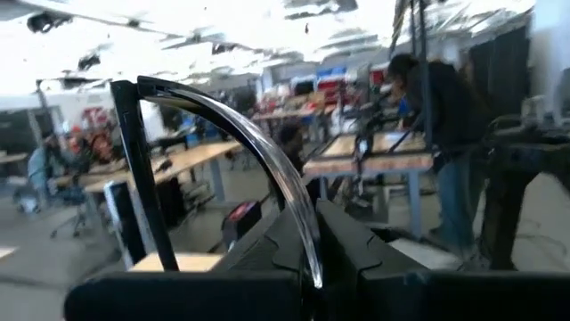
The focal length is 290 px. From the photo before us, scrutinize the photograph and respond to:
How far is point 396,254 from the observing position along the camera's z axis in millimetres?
66

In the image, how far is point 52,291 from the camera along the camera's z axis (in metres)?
2.493

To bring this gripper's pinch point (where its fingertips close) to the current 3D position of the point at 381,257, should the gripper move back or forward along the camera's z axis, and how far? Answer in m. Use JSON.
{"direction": "back", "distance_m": 0.046}

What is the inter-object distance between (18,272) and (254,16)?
4.490 m

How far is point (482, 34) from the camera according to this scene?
417.2 centimetres

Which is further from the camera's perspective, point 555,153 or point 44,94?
point 44,94

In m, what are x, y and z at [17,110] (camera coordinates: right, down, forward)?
(-3.870, -0.758, 4.097)

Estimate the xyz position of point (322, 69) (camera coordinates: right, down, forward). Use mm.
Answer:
(618, -1616, 4965)

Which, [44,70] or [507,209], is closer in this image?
[507,209]

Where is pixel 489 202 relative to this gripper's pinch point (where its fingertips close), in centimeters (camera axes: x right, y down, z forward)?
(33.0, 4.8, 37.0)

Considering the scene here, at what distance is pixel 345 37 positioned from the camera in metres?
4.821

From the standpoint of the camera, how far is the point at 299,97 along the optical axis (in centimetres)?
504.7

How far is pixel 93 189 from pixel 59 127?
187.9cm

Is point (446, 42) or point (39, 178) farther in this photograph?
point (446, 42)

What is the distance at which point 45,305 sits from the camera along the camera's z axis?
231.9cm

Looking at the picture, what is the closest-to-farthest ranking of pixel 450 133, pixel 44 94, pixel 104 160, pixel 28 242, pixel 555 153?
pixel 555 153
pixel 450 133
pixel 104 160
pixel 28 242
pixel 44 94

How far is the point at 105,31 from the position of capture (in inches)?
164.41

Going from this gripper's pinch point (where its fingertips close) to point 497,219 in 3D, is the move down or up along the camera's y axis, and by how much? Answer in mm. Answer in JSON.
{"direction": "down", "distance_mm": 75}

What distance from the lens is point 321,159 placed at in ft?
6.507

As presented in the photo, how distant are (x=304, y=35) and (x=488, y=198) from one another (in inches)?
193.21

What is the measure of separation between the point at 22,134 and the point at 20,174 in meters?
0.628

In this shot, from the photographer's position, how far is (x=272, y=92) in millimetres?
5033

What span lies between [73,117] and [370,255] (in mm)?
4932

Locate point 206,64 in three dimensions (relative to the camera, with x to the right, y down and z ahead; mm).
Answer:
(-1334, -1622, 4747)

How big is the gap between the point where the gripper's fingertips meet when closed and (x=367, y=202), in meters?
2.762

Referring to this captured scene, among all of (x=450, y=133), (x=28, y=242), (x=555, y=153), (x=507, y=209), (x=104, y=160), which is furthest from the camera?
(x=28, y=242)

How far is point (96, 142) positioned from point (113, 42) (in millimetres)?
1865
